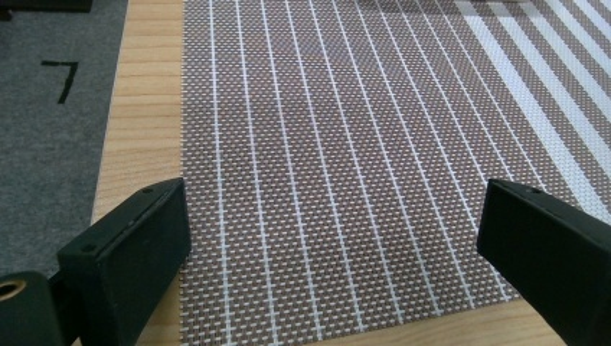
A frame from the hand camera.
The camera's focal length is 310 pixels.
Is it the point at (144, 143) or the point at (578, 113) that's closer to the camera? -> the point at (144, 143)
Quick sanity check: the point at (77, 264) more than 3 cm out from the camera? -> yes
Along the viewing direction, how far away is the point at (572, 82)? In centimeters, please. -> 16.2 cm
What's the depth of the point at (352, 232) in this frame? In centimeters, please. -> 10.6 cm
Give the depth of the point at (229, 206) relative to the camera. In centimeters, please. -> 10.5 cm
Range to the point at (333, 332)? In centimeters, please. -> 9.1 cm
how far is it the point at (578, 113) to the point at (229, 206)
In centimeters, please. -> 17.0 cm
